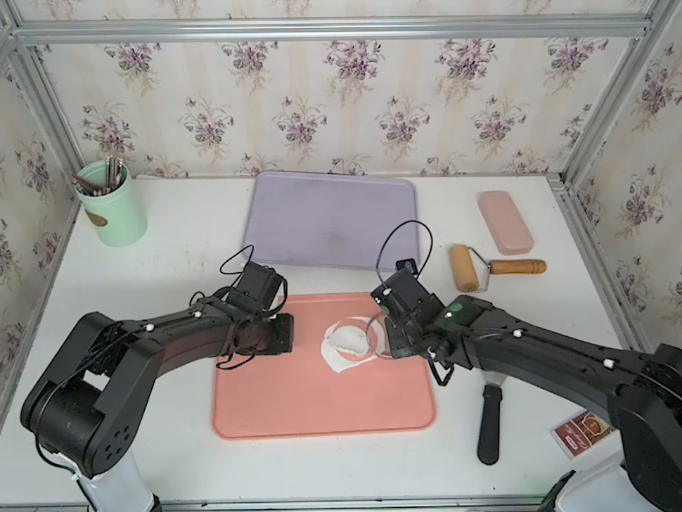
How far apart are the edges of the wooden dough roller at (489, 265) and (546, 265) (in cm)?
11.3
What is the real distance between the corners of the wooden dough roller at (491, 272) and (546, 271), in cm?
11.3
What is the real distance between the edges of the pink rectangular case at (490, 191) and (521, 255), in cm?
17.3
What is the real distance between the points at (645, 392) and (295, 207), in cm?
81.9
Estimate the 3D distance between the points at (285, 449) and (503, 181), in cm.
81.2
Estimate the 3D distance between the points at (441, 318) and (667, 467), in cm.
26.2
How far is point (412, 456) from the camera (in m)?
0.83
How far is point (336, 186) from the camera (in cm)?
122.4
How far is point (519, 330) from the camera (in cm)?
56.7
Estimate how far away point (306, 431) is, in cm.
84.8
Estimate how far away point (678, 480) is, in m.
0.44
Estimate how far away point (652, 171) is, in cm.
101.2
